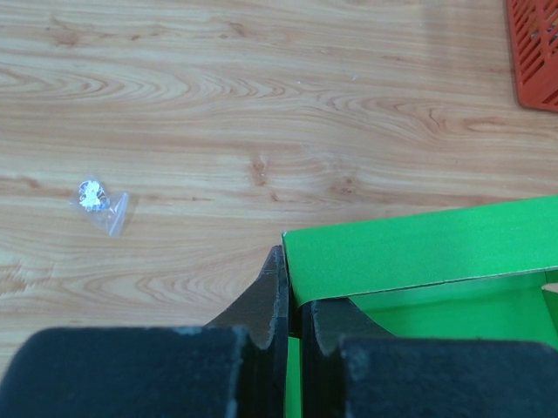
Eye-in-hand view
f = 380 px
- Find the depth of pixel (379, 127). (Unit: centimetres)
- 40.3 cm
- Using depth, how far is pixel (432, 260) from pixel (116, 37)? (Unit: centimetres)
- 44.1 cm
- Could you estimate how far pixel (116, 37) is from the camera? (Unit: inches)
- 16.6 in
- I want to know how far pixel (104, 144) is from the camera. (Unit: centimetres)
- 37.8 cm
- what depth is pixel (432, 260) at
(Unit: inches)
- 3.7 in
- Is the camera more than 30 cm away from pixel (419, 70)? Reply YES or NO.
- YES
